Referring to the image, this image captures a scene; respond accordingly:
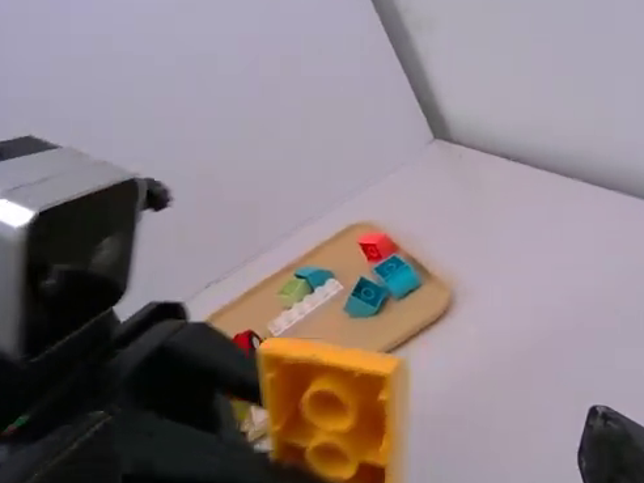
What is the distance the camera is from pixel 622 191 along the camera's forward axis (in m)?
0.527

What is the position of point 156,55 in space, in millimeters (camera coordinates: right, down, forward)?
(-215, -242, 680)

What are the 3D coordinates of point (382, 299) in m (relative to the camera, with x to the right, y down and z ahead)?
(0.063, 0.059, 0.528)

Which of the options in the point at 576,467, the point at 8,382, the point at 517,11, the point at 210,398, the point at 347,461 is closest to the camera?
the point at 347,461

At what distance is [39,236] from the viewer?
11.7 centimetres

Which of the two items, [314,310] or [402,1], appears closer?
[314,310]

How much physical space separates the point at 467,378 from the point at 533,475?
3.90 inches

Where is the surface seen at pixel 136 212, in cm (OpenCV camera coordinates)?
(-5.3, -0.8, 14.9)

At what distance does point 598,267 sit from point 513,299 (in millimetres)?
75

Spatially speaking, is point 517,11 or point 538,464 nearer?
point 538,464

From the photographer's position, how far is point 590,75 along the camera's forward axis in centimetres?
47.9

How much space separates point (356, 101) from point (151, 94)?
297mm

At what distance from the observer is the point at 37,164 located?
12.8 centimetres

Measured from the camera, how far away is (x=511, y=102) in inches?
24.63

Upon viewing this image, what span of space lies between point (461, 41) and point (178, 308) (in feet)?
1.906

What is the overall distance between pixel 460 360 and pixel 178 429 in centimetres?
33.0

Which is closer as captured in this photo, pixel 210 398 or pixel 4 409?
pixel 4 409

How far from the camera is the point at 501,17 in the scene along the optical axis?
1.804ft

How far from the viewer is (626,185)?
516 millimetres

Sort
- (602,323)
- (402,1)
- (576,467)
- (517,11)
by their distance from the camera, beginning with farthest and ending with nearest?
(402,1), (517,11), (602,323), (576,467)

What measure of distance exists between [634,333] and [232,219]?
1.851 feet

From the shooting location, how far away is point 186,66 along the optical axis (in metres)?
0.695

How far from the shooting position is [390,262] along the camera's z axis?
549 millimetres
